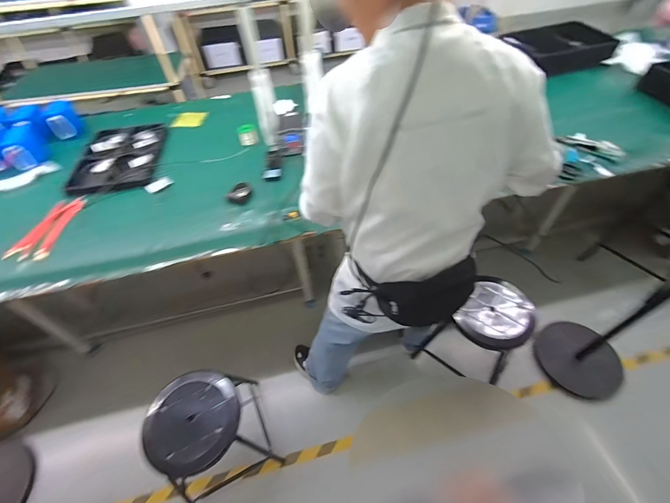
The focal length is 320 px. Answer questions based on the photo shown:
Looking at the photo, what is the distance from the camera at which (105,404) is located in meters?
1.71

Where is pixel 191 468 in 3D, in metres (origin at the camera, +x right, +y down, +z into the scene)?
(-0.434, 0.658, 0.971)

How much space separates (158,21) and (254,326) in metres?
2.26

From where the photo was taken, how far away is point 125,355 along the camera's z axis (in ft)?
6.17

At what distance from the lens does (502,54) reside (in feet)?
1.90

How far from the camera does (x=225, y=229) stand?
1.17 m

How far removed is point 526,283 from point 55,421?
98.47 inches

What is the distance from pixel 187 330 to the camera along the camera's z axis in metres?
2.24

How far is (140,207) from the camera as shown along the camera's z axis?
125.1 centimetres

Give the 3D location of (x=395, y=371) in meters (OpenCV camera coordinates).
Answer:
(0.319, 0.631, 1.692)

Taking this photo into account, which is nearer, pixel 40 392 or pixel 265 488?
pixel 265 488

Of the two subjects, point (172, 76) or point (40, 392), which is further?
point (172, 76)

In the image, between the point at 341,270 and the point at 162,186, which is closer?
the point at 341,270

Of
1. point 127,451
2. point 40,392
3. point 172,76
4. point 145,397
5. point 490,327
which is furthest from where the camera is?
point 172,76

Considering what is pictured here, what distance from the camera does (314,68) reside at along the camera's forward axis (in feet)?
4.10

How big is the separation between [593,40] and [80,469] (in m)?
3.46

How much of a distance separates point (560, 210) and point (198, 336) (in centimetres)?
235.2

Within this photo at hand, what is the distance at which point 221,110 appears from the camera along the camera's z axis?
169.3 cm

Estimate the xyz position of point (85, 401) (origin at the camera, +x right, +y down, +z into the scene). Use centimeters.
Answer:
(-127.0, 76.5, 163.0)

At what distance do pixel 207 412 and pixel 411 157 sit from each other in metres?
0.97

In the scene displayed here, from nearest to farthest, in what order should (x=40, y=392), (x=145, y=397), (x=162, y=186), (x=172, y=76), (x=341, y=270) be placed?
(x=341, y=270), (x=162, y=186), (x=40, y=392), (x=145, y=397), (x=172, y=76)

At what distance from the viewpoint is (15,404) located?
135.5cm

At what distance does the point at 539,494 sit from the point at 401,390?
69.7 cm
